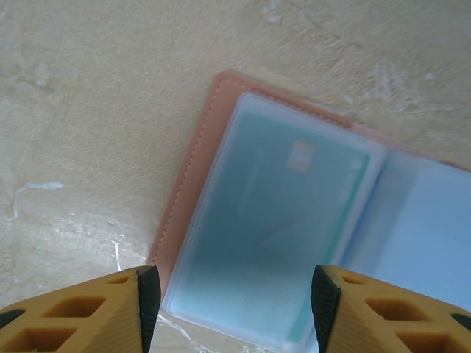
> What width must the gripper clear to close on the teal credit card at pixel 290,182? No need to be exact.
It's about 0.06 m across.
